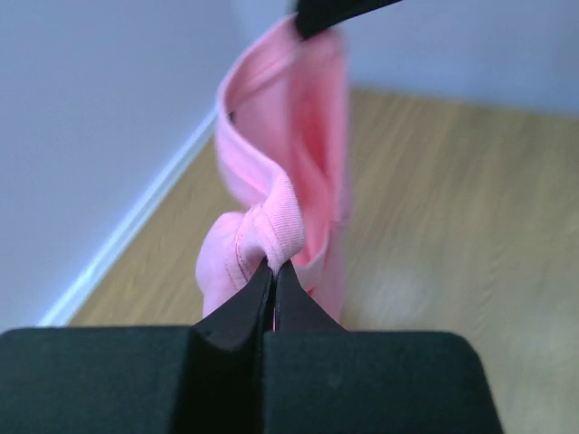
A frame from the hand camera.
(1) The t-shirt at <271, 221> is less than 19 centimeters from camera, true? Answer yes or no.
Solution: Yes
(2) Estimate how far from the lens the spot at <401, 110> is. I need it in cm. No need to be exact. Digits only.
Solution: 61
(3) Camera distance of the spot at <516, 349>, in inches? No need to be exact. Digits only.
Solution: 15
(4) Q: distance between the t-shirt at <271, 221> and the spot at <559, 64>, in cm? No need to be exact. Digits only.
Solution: 56
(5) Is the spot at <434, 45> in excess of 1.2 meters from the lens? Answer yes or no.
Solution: No
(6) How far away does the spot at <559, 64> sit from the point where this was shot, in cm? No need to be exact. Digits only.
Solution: 49
